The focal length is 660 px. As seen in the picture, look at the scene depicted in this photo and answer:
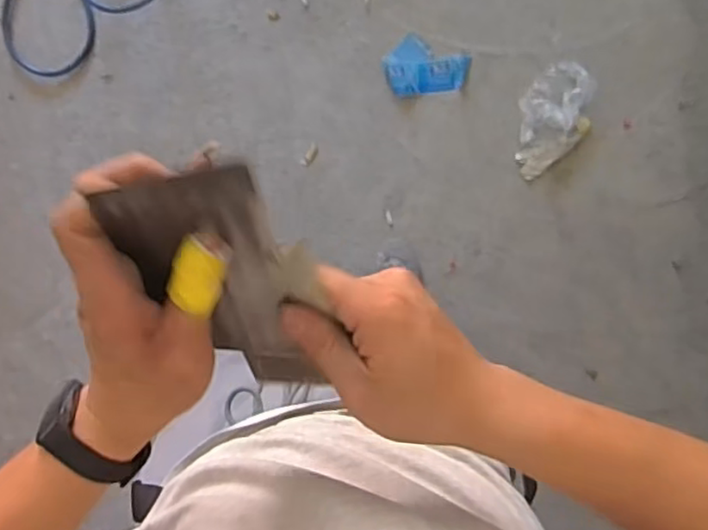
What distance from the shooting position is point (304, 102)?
1.385 meters

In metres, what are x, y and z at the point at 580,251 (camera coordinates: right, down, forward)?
(0.458, -0.027, 1.362)

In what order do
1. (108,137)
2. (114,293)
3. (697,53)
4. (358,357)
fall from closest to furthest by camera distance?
(114,293), (358,357), (697,53), (108,137)

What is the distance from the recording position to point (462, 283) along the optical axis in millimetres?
1380

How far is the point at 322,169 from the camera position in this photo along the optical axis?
4.570 ft

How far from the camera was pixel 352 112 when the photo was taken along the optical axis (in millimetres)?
1381

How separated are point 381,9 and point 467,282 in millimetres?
583

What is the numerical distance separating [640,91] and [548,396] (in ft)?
3.648

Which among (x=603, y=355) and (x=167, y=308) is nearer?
(x=167, y=308)

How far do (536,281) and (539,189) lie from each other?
0.189m

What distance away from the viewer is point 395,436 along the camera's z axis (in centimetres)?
34.2

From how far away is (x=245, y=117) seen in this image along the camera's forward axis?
138.7 cm

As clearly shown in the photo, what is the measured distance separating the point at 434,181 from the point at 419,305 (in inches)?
41.82

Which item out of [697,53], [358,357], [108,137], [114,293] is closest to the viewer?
[114,293]

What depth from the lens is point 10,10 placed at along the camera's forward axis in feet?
4.560

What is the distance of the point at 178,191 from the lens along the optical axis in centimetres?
29.3

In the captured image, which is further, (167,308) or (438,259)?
(438,259)

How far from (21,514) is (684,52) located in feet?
4.360

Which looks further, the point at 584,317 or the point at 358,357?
the point at 584,317

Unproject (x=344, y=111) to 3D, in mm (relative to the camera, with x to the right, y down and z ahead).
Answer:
(-19, -320, 1381)

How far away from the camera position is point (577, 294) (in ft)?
4.504

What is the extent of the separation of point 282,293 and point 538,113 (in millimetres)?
1079

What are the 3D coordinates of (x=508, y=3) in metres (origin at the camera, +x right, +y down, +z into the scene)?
(0.302, -0.513, 1.313)
